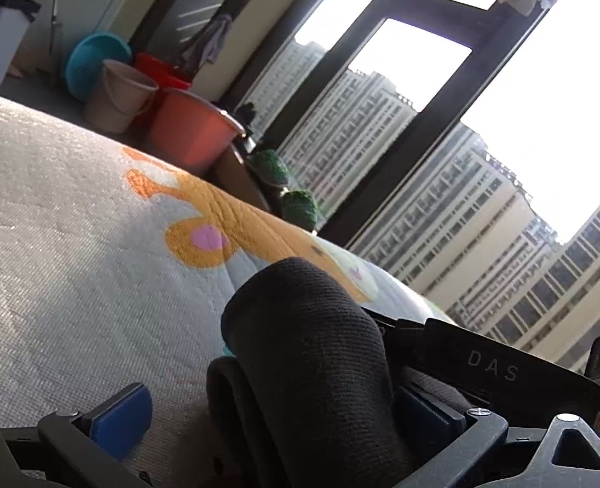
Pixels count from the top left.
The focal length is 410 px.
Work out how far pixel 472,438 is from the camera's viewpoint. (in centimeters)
8 cm.
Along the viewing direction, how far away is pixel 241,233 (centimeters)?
30 cm.
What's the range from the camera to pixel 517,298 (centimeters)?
98 cm.
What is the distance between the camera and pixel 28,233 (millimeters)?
161 mm.
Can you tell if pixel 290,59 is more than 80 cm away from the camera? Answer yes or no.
Yes.
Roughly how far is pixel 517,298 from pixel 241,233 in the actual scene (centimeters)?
93 cm.
